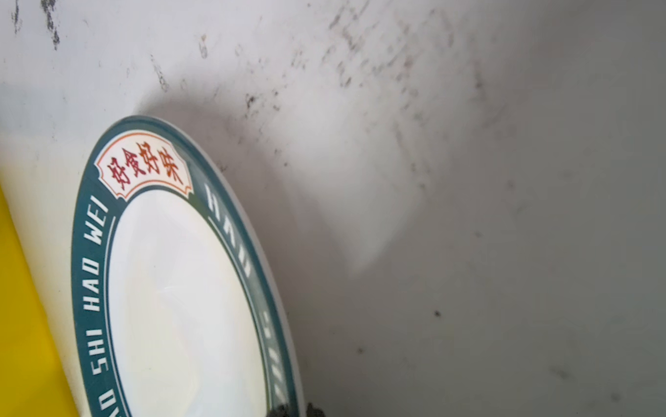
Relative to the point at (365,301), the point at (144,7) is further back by 58 millimetres.
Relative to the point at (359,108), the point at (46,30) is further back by 138 millimetres.
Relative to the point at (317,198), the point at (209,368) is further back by 26 millimetres.
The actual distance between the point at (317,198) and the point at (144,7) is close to 126 millimetres.
